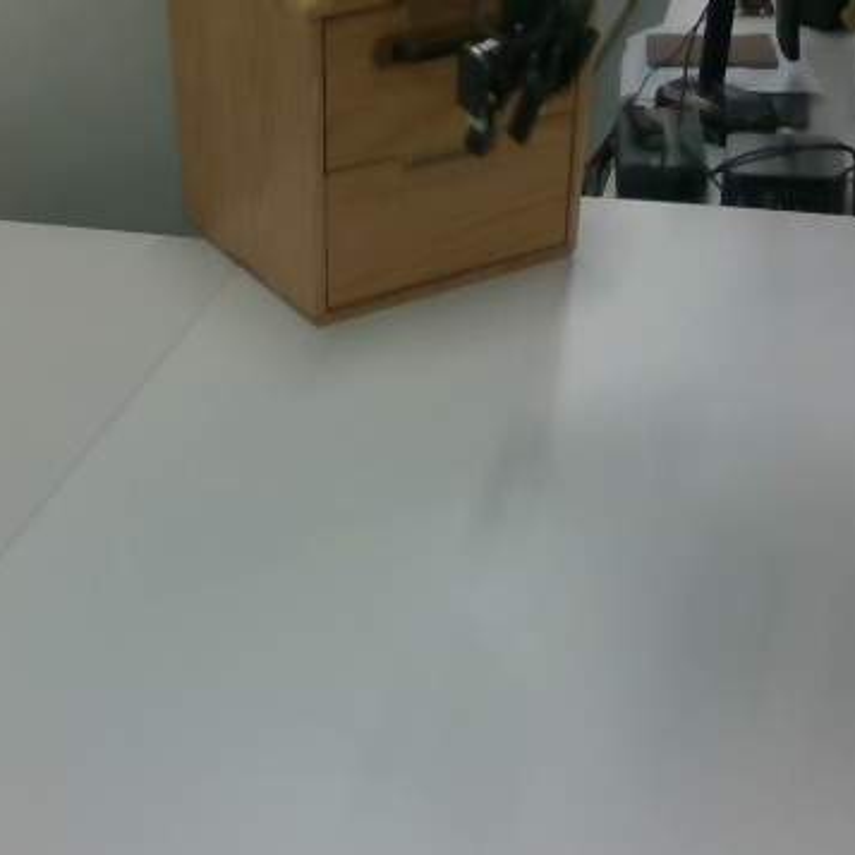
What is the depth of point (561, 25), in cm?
115.9
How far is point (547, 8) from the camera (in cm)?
114.8
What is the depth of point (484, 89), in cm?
119.9
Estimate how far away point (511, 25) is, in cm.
117.1
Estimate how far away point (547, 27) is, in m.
1.16
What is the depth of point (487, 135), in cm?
124.8
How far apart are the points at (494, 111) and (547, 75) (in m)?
0.05
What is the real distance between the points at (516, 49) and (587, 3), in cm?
6.4
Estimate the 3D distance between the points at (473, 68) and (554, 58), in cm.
7.9
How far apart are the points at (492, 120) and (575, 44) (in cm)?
9.5
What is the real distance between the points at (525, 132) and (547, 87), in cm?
4.7
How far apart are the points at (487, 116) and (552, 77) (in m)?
0.06
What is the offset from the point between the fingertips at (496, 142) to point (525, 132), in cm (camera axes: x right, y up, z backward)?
2.5, 0.8, 0.0
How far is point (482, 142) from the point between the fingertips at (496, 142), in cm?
3.4
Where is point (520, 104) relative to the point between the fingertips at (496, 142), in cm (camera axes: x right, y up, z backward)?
2.0, 3.1, 0.7
